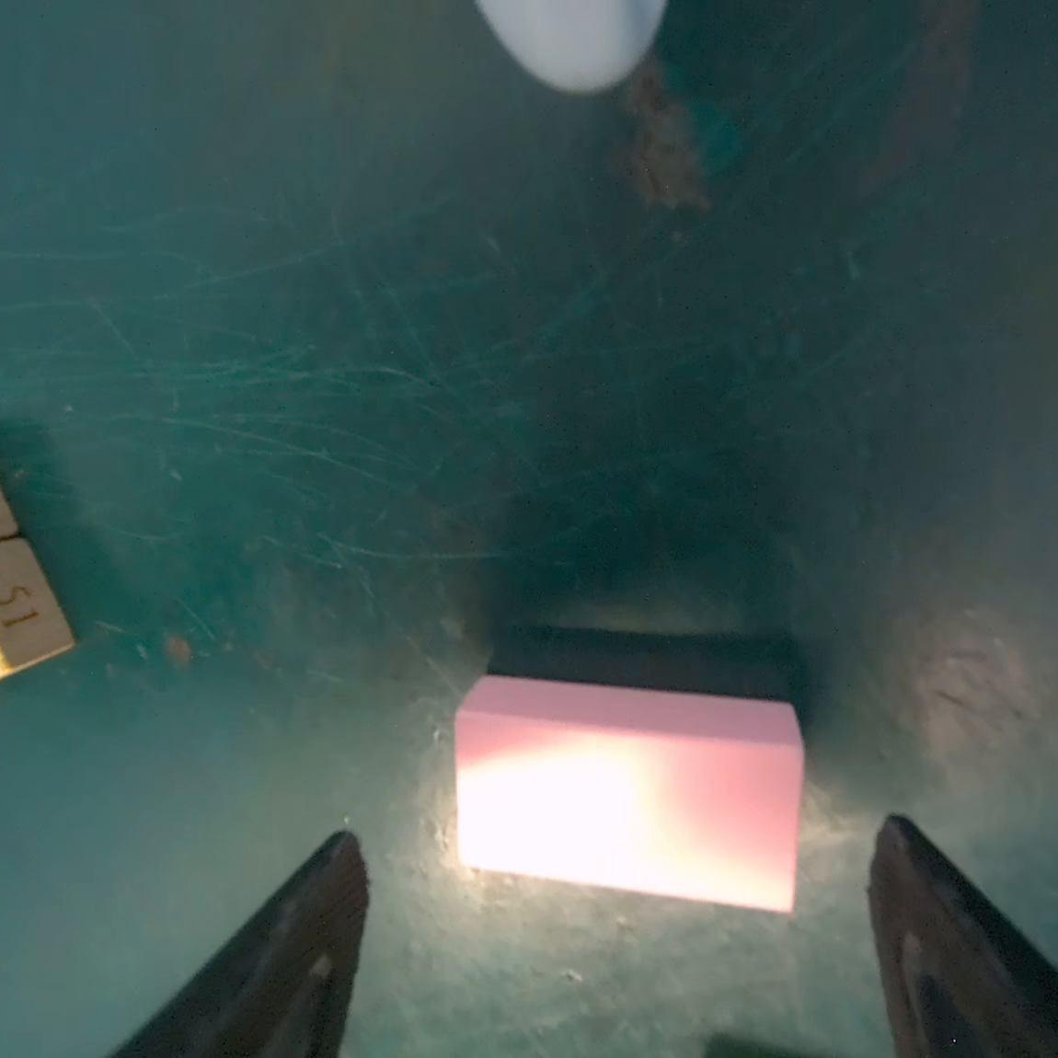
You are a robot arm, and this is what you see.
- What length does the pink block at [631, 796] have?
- approximately 59 millimetres
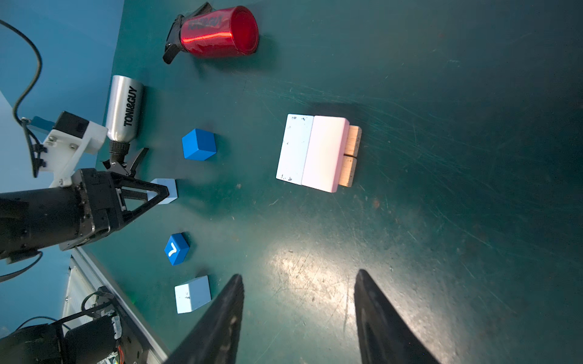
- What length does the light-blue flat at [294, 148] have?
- approximately 60 millimetres
